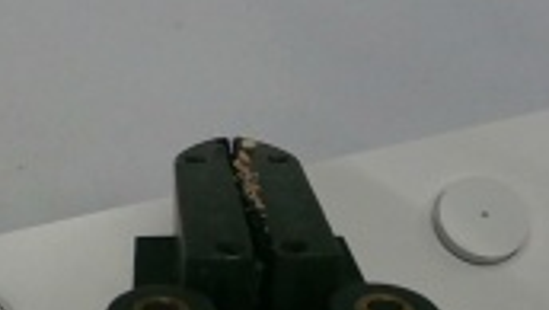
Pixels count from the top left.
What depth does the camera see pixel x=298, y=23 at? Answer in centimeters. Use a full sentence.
From where the picture was taken, pixel x=298, y=23 is about 17.1 cm away.
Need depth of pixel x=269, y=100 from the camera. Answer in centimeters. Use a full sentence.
The depth of pixel x=269, y=100 is 16.0 cm.
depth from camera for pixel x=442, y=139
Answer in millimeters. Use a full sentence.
The z-distance from the camera to pixel x=442, y=139 is 123 mm.
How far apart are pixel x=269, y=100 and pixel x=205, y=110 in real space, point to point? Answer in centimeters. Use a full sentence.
Pixel x=269, y=100 and pixel x=205, y=110 sit about 1.5 cm from each other.
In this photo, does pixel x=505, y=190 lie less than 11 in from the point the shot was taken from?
yes
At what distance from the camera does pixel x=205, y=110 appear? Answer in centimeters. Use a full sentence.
Pixel x=205, y=110 has a depth from the camera of 15.8 cm.
